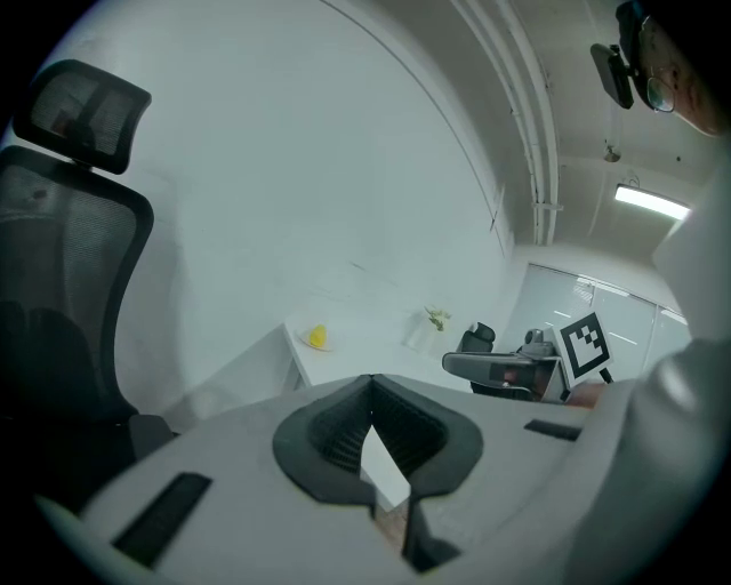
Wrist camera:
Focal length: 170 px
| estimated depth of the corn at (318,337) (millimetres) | 620 |
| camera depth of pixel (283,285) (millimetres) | 582 |
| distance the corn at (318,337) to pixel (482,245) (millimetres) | 1651 |
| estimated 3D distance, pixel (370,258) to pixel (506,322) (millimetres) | 2747 |
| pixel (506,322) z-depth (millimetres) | 2272 |
